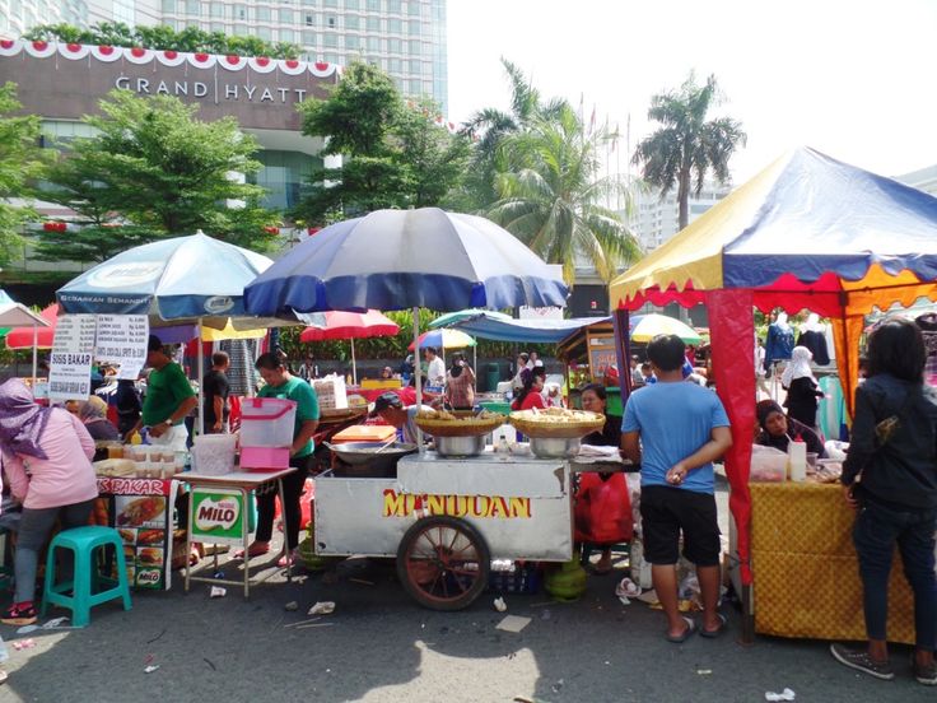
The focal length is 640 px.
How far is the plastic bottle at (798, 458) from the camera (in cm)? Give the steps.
Edges: (796, 441), (798, 482)
Real span ≈ 26.1 cm
Span in the image = √((798 − 796)² + (482 − 441)²) = 41 px
Distance = focal length × real span / span in the image = 640 × 26.1 / 41 = 407.4 cm
